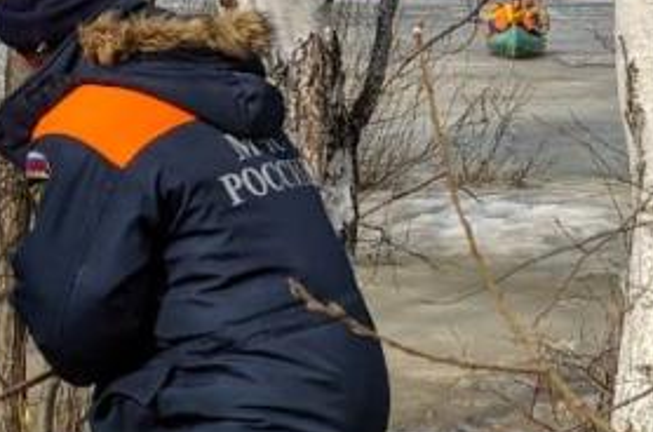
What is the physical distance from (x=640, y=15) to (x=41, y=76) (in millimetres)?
1536

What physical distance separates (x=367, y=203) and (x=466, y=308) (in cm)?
341

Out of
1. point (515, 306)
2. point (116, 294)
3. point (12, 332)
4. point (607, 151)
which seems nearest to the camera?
point (116, 294)

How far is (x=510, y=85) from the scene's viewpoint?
18.6m

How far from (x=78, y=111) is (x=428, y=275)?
7099 mm

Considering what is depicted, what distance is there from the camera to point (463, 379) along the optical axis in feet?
23.6

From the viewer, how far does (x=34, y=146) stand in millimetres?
2869

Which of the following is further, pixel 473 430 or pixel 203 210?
pixel 473 430

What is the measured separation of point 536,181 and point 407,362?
18.1ft

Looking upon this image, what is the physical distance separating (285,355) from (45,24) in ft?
2.28

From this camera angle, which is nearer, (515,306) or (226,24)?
(226,24)

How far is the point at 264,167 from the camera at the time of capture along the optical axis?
2.91 meters

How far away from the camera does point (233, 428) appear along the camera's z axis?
9.28 ft

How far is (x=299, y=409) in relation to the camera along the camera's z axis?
285 centimetres

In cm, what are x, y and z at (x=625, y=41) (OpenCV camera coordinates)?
(68, -40, 395)

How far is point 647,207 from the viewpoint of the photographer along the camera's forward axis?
3955 millimetres

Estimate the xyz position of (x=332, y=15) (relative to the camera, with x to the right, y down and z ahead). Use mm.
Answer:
(12, -419, 3669)

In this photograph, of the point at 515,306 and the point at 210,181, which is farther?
the point at 515,306

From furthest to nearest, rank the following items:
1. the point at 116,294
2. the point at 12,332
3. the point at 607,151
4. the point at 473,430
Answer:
the point at 607,151
the point at 473,430
the point at 12,332
the point at 116,294

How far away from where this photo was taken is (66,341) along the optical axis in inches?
111

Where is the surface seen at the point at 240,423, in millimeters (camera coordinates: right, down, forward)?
(-136, 330, 2831)

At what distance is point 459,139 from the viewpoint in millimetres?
14404

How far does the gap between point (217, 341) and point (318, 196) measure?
1.18ft
